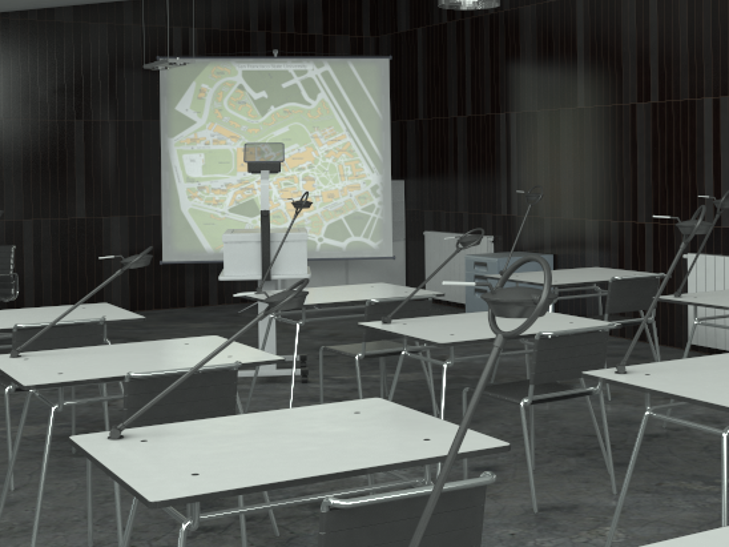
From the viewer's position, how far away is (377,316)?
5711 mm

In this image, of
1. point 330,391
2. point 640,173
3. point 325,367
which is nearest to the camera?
point 330,391

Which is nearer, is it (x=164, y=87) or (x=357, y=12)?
(x=164, y=87)

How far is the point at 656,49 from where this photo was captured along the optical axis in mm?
8255

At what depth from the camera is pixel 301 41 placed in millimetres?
11579

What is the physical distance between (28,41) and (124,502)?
258 inches

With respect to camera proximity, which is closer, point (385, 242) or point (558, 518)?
point (558, 518)

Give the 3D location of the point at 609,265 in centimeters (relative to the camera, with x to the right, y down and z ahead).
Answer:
(186, -6, 888)

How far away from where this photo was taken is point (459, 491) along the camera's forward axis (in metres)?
2.50

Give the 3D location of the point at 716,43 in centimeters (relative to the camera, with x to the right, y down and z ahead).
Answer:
(237, -154, 773)

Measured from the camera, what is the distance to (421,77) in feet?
36.7

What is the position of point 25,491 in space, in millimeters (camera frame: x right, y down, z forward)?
(-1398, 896, 5067)

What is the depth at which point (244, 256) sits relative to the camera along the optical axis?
7201mm

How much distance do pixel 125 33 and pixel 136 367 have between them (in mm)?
7244

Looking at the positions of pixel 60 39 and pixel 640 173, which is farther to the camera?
pixel 60 39

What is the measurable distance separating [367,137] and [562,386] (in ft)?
19.1

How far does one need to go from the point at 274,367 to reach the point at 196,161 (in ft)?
11.4

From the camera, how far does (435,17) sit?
10885mm

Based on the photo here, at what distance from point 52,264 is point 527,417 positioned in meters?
5.76

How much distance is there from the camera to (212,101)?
33.8ft

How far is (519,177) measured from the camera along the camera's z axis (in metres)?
9.84

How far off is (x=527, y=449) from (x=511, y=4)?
19.8 feet

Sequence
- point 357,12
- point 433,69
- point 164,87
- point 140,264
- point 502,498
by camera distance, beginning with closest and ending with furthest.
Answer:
1. point 140,264
2. point 502,498
3. point 164,87
4. point 433,69
5. point 357,12
